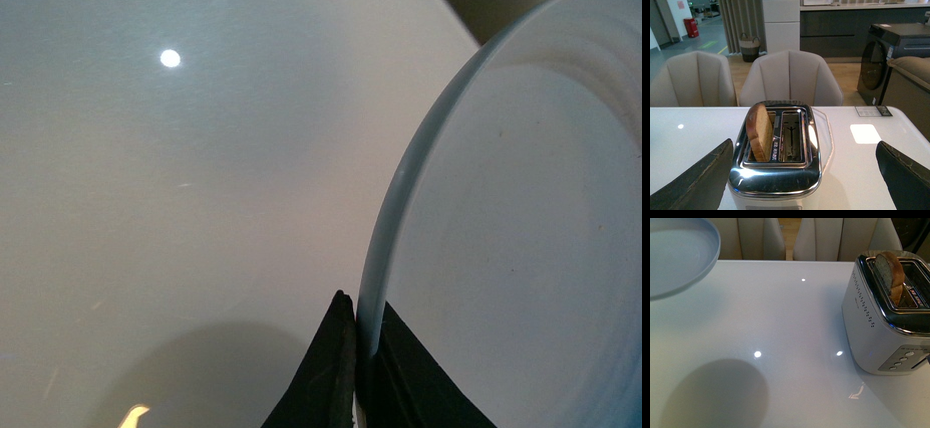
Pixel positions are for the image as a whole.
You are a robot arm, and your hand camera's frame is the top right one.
1. Is the toaster at pixel (x=777, y=175) leftward or rightward of the gripper?
left
2. Is the bread at pixel (x=760, y=131) leftward or rightward of the gripper?
left
3. How far in front of the tool tip does the bread at pixel (x=760, y=131) sit along the gripper's pointing direction, ignoring sideways offset? Give it in millimetres. Number only.
175
